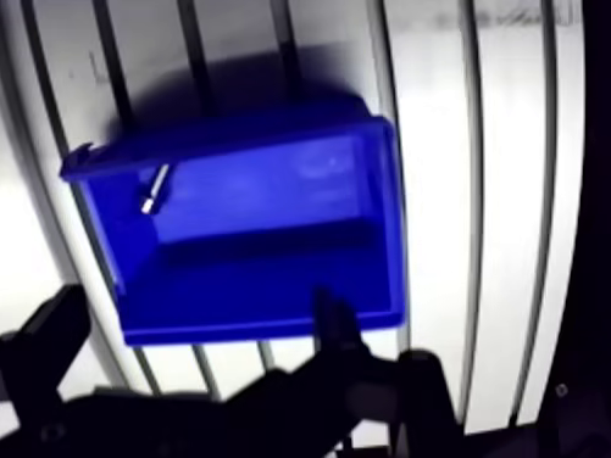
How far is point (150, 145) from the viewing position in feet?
0.70

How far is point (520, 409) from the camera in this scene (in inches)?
13.87

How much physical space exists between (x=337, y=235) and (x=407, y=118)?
81 mm

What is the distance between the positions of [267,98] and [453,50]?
105 mm

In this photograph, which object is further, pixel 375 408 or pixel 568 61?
pixel 568 61

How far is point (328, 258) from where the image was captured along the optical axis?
0.27 m

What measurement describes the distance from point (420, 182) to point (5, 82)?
26.4cm

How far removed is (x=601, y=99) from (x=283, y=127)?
51.14 inches

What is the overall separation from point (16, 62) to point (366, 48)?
0.21 metres

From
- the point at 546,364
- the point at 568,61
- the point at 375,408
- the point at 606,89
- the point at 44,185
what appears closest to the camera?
the point at 375,408

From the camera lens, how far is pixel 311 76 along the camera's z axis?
0.24 meters

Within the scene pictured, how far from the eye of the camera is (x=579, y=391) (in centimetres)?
91.8

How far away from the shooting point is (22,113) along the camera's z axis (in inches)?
10.06

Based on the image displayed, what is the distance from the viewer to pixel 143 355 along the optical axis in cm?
34.5

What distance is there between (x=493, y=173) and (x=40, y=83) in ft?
0.92

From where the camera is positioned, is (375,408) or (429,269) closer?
(375,408)

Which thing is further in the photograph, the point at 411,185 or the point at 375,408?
the point at 411,185

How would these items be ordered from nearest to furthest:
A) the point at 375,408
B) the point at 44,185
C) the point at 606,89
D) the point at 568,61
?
the point at 375,408
the point at 568,61
the point at 44,185
the point at 606,89

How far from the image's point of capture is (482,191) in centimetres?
27.6

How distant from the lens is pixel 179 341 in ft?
0.77

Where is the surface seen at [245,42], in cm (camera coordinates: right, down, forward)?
(-3.1, -10.0, 23.5)

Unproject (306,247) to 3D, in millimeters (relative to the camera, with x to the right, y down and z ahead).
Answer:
(1, 11, 278)

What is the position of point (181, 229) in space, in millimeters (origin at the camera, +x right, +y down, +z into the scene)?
(-77, 0, 285)
